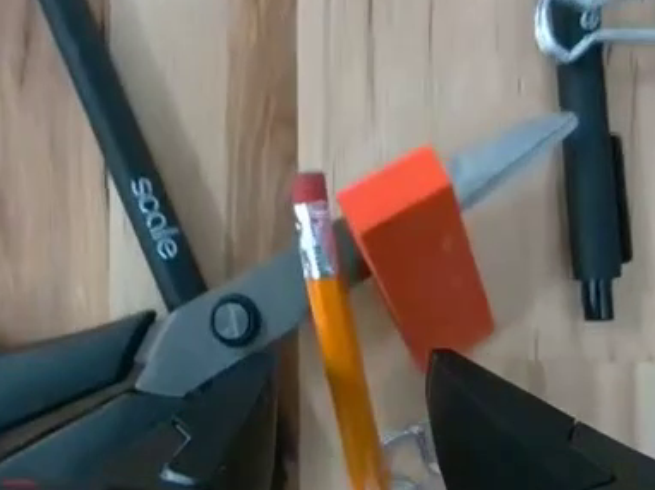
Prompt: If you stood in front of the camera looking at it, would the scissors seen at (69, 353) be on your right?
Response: yes

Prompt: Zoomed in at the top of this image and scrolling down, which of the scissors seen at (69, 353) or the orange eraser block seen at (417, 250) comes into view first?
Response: the orange eraser block

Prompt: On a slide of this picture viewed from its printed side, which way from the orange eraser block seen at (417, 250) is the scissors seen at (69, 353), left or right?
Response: left

